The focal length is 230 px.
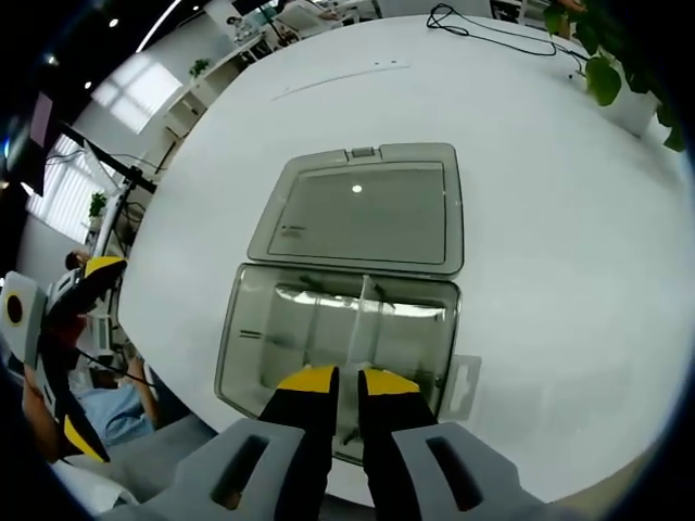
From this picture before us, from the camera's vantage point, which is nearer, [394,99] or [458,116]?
[458,116]

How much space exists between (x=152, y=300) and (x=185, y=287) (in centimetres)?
13.7

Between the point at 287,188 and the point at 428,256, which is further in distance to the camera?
the point at 287,188

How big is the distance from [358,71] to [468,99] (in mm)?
219

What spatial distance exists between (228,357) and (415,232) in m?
0.171

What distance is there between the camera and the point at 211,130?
46.5cm

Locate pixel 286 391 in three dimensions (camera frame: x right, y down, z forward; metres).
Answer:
(-0.024, 0.050, 0.079)

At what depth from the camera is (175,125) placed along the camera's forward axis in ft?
9.110

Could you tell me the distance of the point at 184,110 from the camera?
2727mm

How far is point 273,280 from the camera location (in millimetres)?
192

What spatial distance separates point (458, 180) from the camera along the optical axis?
0.144m

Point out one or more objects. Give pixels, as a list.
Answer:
- thin clear divider [364,315]

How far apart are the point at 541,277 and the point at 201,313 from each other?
1.155 feet

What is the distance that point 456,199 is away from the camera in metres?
0.141

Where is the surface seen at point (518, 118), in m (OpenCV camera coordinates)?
(0.202, -0.174, 0.172)

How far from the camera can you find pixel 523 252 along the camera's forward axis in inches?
5.52

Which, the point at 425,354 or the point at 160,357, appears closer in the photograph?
the point at 425,354

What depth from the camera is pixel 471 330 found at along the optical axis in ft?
0.460
